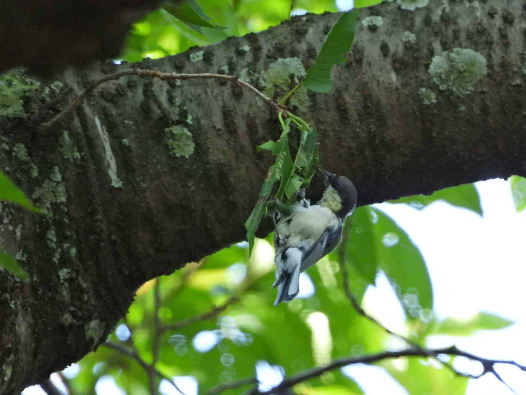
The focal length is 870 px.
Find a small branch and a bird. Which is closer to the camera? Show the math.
Small branch: pixel (158, 75), depth ≈ 59.7 cm
Bird: pixel (310, 233), depth ≈ 88.5 cm
Depths: 59.7 < 88.5
Closer: small branch
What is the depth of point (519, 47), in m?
0.719
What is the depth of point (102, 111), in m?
0.684
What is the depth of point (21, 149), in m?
0.640
